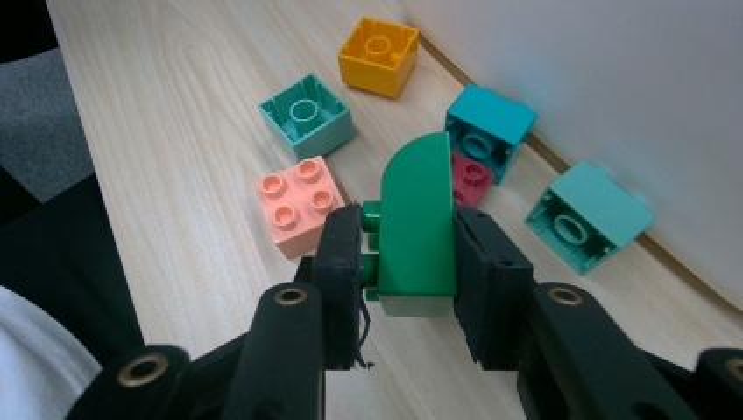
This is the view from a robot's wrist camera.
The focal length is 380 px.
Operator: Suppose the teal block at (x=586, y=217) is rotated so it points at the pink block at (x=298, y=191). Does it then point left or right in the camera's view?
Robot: left
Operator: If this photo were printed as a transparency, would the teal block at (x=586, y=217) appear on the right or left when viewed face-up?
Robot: right
